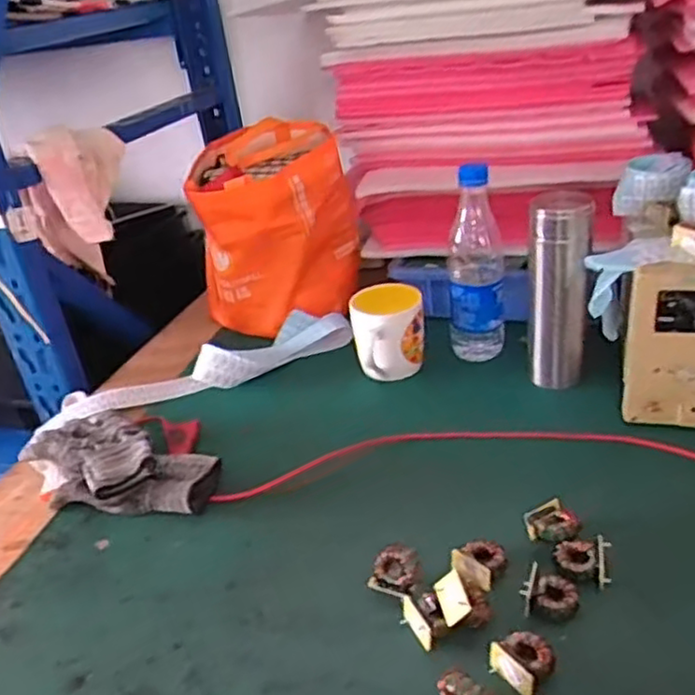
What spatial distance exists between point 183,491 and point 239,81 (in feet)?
2.620

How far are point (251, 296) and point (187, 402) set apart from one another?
164 millimetres

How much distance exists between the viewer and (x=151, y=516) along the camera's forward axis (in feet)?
2.102

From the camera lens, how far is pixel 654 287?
1.951 feet

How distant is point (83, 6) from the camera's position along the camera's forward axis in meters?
0.975

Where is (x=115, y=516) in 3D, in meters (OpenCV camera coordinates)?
(-0.221, 0.160, 0.648)

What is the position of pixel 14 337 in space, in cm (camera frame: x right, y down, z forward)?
(-41.1, -1.2, 84.1)

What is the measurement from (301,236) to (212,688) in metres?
0.509

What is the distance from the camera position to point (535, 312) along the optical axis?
0.724 meters

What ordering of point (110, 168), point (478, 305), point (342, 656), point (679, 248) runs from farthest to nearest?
point (110, 168) > point (478, 305) > point (679, 248) > point (342, 656)

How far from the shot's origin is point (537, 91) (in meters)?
0.773

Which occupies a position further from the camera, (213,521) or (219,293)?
(219,293)

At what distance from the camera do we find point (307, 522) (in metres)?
0.624

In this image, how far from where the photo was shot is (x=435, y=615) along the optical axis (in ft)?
1.608

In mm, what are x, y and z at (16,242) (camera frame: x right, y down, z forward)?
(-376, -119, 774)

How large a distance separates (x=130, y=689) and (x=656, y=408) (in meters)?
0.508

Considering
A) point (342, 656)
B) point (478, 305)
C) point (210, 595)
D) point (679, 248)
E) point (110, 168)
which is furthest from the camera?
point (110, 168)

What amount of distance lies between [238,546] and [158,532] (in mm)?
79

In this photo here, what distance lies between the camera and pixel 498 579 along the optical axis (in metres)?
0.528

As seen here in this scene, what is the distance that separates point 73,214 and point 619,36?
26.07 inches

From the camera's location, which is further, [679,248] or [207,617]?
[679,248]

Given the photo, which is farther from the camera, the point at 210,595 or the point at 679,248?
the point at 679,248

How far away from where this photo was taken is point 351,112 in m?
0.931
